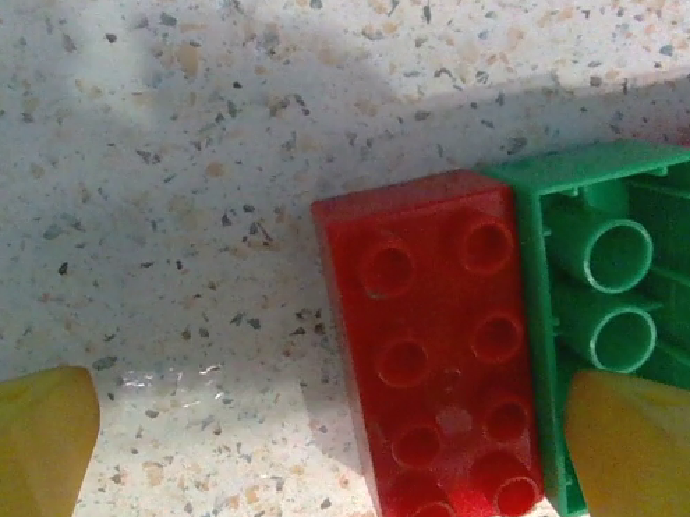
Suppose the planner mirrors the frame horizontally. Which side, right or left, holds the green plastic brick at pixel (607, 286)?
=> Left
Would telling the robot to swing its gripper leftward in the camera frame send it away from it or toward it, with respect to the green plastic brick at pixel (607, 286)?
=> Away from it
